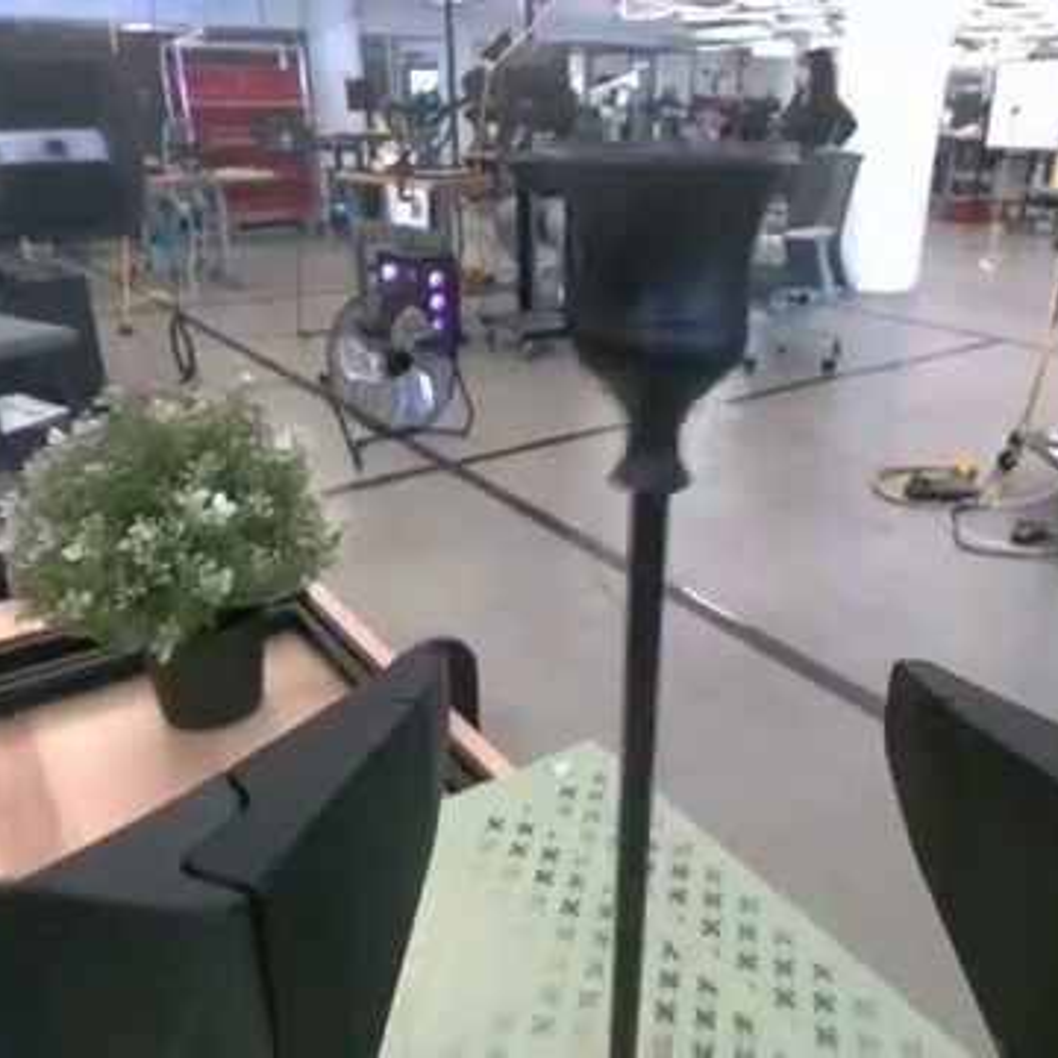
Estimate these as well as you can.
[request] From the camera, how far is the small green potted plant? Roughly is fine. Answer in a sentence.
[reply] The image puts the small green potted plant at a depth of 51 centimeters.
[request] Would a 20 centimeters slot accommodate the small green potted plant widthwise? (Y/N)
[reply] Y.
